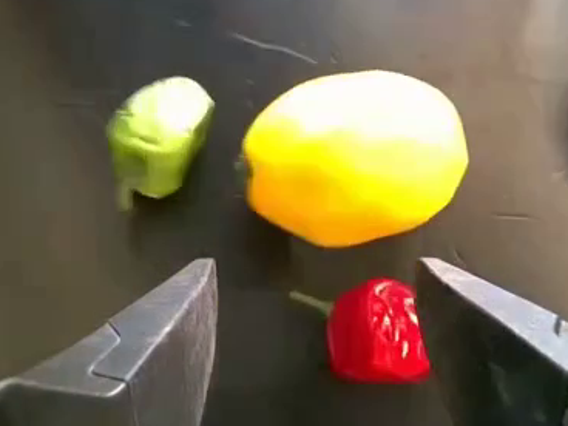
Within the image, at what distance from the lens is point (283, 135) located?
0.427 ft

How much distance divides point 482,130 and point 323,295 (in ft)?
0.325

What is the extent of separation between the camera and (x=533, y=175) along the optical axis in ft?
0.641

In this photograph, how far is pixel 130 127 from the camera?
141mm

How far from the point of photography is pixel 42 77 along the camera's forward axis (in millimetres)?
174

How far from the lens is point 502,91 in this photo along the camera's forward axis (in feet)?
0.698

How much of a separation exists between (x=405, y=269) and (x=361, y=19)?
11.4 centimetres

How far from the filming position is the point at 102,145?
167 mm

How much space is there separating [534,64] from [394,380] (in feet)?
0.541

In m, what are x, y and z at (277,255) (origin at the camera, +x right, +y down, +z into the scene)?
(-0.002, 0.013, 0.161)

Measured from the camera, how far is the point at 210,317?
0.316 ft

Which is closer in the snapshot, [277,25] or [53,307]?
[53,307]

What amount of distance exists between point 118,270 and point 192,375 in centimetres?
7.5

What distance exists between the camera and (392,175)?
128 mm

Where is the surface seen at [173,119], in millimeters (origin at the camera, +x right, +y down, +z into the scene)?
(-33, -28, 148)

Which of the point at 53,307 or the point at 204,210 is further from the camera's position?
the point at 204,210

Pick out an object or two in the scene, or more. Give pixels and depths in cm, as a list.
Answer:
- lemon (354, 155): 12.5 cm
